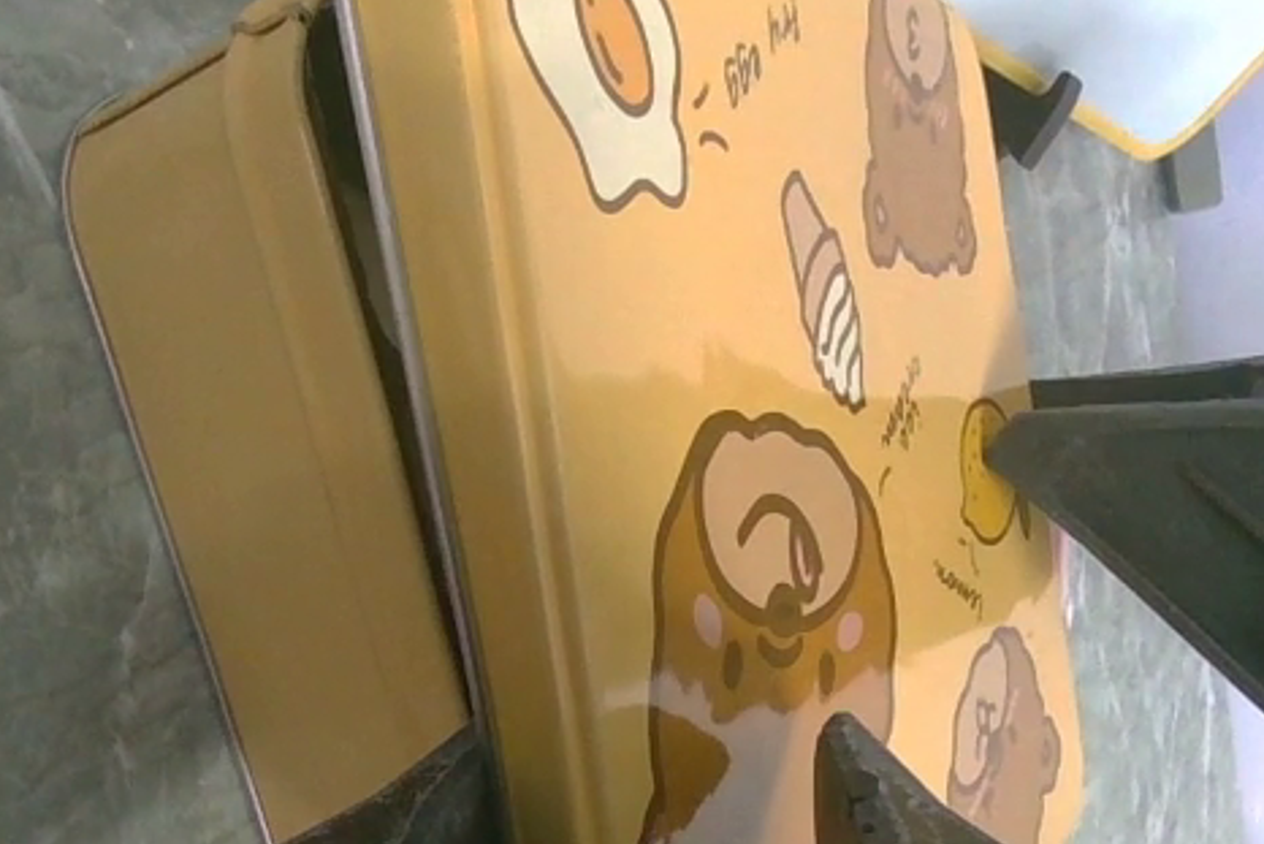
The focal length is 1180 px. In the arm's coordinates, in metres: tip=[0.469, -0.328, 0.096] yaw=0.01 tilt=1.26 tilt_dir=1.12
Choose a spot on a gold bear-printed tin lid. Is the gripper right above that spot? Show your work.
Gold bear-printed tin lid: pixel (676, 107)
Spot straight below the gripper: (670, 728)
Offset right in the image ≈ -0.024 m
Offset up in the image ≈ 0.067 m
Image right, in the arm's axes = (cos(yaw), sin(yaw)) = (cos(0.01), sin(0.01)) = (1.000, 0.010)
Image up, in the arm's axes = (-sin(yaw), cos(yaw)) = (-0.010, 1.000)
Move = offset right × image right + offset up × image up = -0.024 × (1.000, 0.010) + 0.067 × (-0.010, 1.000) = (-0.025, 0.067) m
New position = tip + move = (0.469, -0.328) + (-0.025, 0.067) = (0.444, -0.261) m
Length of the move = √((-0.025)² + 0.067²) = 0.072 m
Lined up (within 0.02 m)? 0.072 ≥ 0.02, so no
